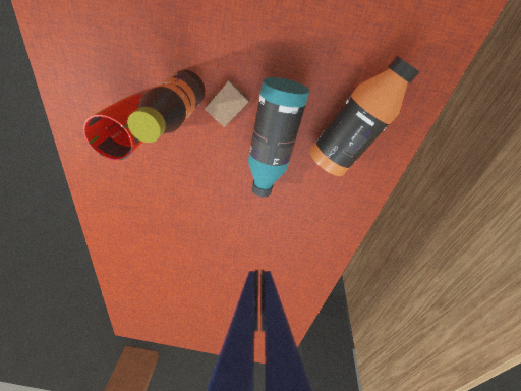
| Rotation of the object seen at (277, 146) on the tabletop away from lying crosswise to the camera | 79 deg |
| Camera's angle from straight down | 37 deg |
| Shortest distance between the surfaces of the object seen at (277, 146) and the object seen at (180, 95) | 2.8in |
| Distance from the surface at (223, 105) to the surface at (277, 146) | 3.6in |
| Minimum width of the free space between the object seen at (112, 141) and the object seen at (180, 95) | 1.1in |
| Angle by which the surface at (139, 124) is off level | 0 deg |
